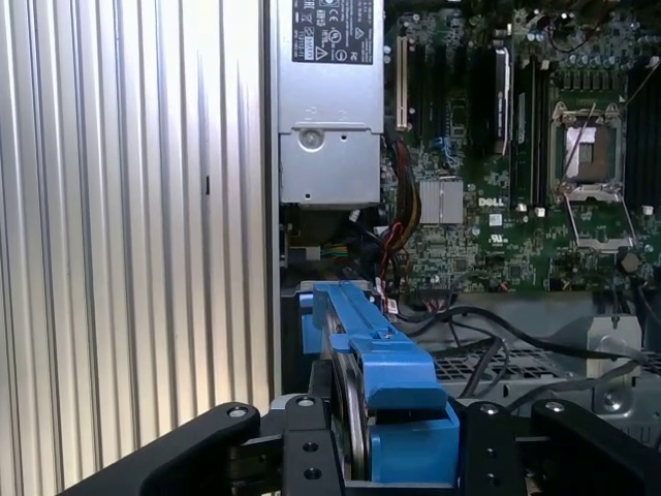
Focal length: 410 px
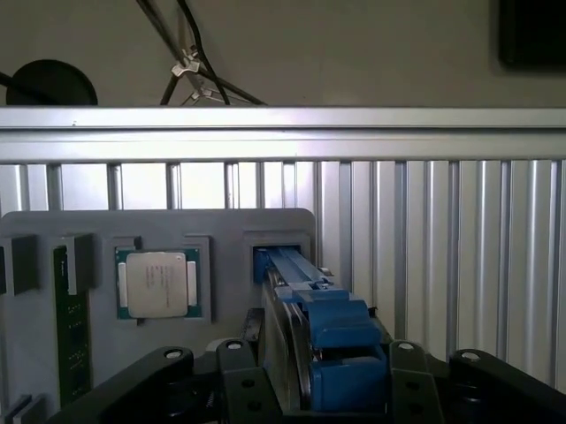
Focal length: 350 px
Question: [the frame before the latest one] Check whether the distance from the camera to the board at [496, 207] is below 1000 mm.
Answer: Yes

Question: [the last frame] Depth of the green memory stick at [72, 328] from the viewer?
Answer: 215 mm

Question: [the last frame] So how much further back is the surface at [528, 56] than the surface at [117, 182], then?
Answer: 837 mm

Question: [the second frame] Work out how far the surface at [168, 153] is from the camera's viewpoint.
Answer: 239 mm

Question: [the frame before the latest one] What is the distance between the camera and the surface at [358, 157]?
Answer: 259 mm

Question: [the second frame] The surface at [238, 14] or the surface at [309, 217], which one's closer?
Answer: The surface at [309, 217]

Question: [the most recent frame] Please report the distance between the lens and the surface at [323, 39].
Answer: 1080 mm

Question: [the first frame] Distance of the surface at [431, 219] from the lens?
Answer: 406 mm

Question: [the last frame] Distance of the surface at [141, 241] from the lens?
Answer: 229 mm

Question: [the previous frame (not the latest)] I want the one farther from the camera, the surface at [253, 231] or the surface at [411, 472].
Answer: The surface at [253, 231]

